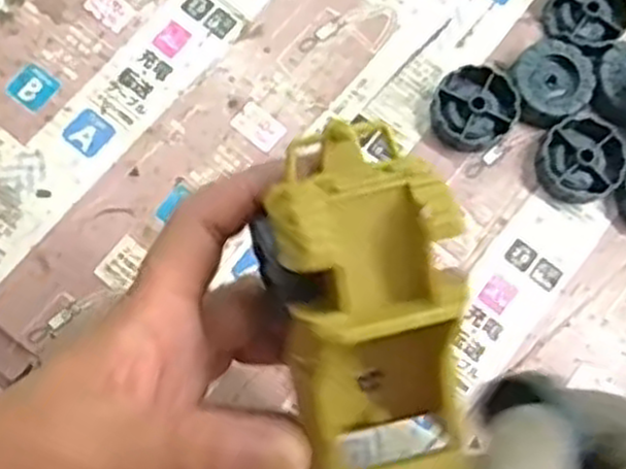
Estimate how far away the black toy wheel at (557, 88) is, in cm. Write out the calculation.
Opposite edges: (546, 37), (546, 128)
True span ≈ 4.4 cm
Span in the image = 128 - 37 = 91 px
Focal length ≈ 800 px
Depth = focal length · true span / span in the image = 800 · 4.4 / 91 = 38.7 cm
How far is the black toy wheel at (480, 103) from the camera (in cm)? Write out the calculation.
Opposite edges: (429, 108), (519, 108)
True span ≈ 4.3 cm
Span in the image = 519 - 429 = 90 px
Depth = focal length · true span / span in the image = 800 · 4.3 / 90 = 38.2 cm
